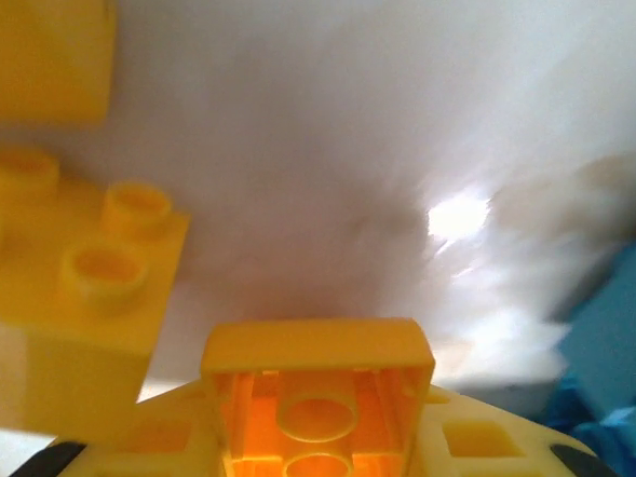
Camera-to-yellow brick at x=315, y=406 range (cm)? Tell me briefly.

About 7.2 cm from the camera.

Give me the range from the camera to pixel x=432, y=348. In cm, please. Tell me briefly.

It's 9.9 cm away.

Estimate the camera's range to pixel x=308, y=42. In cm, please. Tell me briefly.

6.1 cm, roughly.

